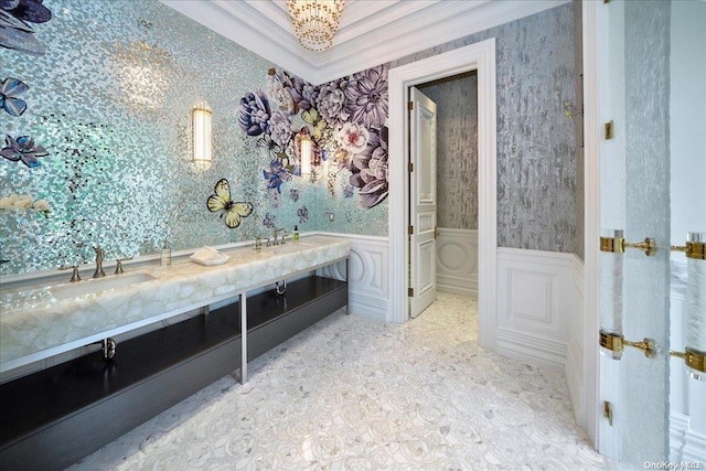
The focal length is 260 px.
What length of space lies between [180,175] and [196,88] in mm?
727

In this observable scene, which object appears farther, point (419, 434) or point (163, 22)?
point (163, 22)

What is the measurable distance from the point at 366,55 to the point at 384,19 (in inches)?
15.7

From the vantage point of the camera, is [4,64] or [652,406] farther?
[4,64]

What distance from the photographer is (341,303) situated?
2881 mm

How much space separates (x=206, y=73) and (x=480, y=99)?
2318mm

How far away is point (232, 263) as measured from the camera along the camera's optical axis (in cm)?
189

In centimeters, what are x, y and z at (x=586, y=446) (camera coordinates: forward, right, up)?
(134, 118, -107)

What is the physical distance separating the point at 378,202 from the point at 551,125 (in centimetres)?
159

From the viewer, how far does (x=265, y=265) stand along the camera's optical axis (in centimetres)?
200

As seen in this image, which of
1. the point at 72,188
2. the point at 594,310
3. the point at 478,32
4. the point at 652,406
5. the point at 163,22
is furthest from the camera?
the point at 478,32

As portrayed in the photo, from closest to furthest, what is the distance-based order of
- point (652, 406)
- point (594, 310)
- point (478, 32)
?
point (652, 406), point (594, 310), point (478, 32)

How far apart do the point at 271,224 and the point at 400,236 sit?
137 centimetres

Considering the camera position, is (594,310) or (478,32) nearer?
(594,310)

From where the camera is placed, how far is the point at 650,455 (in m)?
1.02

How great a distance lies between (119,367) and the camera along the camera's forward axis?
145 cm

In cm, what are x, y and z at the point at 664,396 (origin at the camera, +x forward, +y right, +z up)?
(95, 111, -58)

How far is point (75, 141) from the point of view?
155 centimetres

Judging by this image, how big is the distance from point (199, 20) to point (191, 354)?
8.22ft

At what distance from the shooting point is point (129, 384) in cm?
132

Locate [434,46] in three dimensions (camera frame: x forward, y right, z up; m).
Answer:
(2.52, 0.77, 1.79)

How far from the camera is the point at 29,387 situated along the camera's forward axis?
131cm

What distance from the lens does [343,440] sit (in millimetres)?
1397
